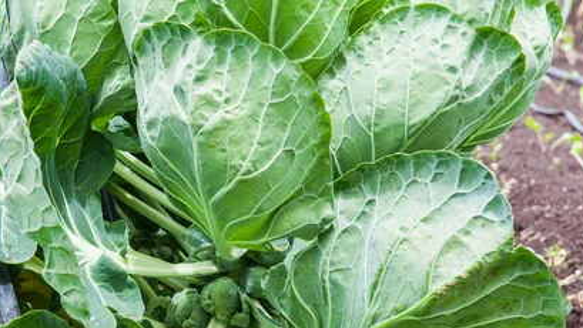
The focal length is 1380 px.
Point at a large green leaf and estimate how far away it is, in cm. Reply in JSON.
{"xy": [419, 290], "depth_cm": 132.9}
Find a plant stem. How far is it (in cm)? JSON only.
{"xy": [166, 267], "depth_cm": 147.7}
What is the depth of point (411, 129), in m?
1.395
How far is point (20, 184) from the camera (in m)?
1.246
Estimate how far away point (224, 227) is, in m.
1.372
